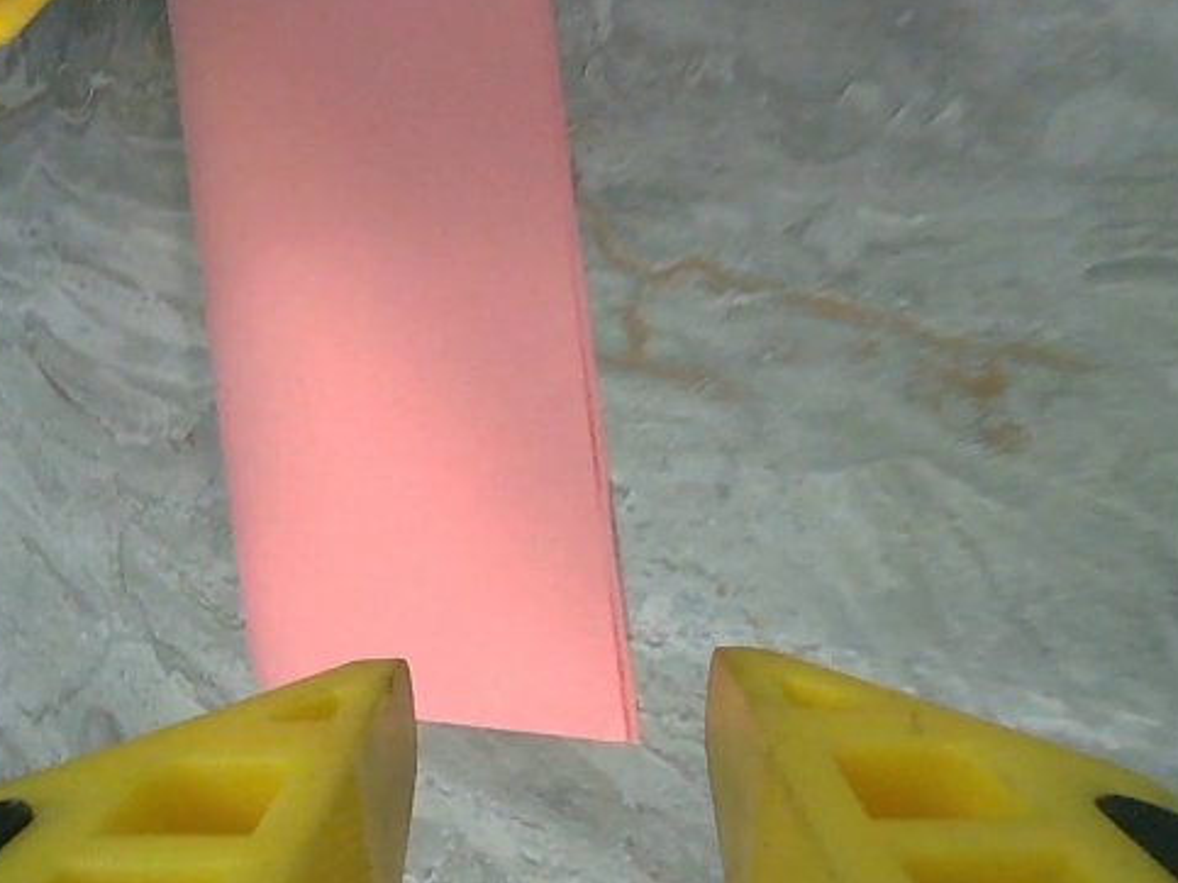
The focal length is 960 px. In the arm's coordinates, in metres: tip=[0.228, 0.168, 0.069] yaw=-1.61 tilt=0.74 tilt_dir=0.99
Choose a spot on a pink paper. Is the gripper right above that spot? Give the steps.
Pink paper: at (362, 10)
Spot straight below the gripper: (797, 556)
Offset right in the picture ≈ -0.084 m
Offset up in the picture ≈ 0.091 m
Picture right, in the arm's axes = (cos(yaw), sin(yaw)) = (cos(-1.61), sin(-1.61)) = (-0.039, -0.999)
Picture up, in the arm's axes = (-sin(yaw), cos(yaw)) = (0.999, -0.039)
Move = offset right × picture right + offset up × picture up = -0.084 × (-0.039, -0.999) + 0.091 × (0.999, -0.039) = (0.094, 0.080) m
Goal = tip + move = (0.228, 0.168) + (0.094, 0.080) = (0.322, 0.248) m
Length of the move = √(0.094² + 0.080²) = 0.123 m
Lined up (within 0.02 m)? 0.123 ≥ 0.02, so no
